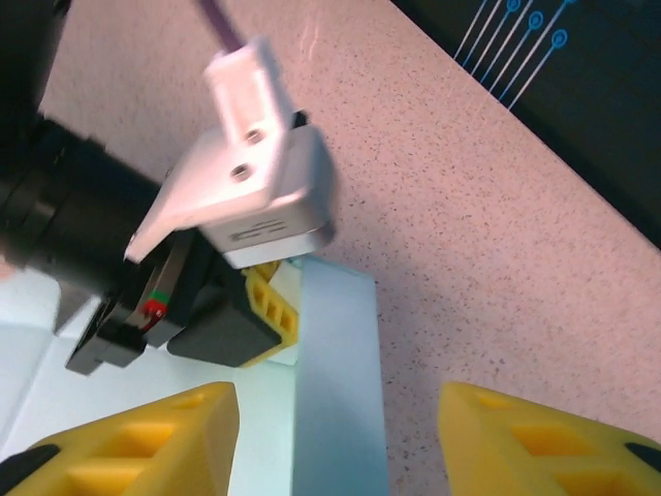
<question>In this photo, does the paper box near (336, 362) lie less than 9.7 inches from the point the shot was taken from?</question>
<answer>Yes</answer>
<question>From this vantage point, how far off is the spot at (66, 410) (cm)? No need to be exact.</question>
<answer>22 centimetres</answer>
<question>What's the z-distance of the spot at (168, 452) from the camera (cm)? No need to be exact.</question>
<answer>6 centimetres</answer>
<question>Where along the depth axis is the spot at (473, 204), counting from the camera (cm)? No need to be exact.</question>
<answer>39 centimetres</answer>
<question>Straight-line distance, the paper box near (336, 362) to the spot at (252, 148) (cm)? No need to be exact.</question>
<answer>8 centimetres</answer>
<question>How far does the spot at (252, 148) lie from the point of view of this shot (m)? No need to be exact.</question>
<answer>0.13 metres</answer>
